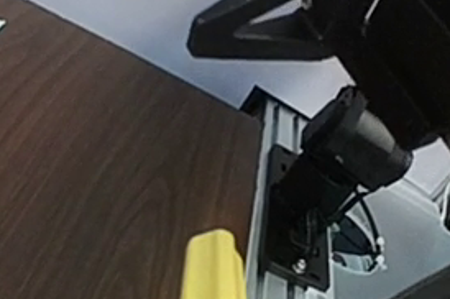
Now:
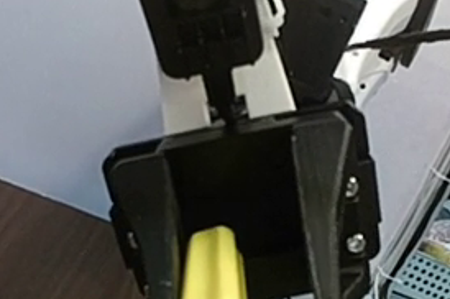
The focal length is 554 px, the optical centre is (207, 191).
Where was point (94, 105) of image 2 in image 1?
out of view
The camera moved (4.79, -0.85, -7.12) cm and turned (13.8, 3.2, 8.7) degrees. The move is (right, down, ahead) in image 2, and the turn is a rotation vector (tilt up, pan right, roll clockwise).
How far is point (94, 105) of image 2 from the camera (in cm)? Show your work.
Same point in image 1: out of view, so can't triangulate
Estimated depth ≈ 72.7 cm
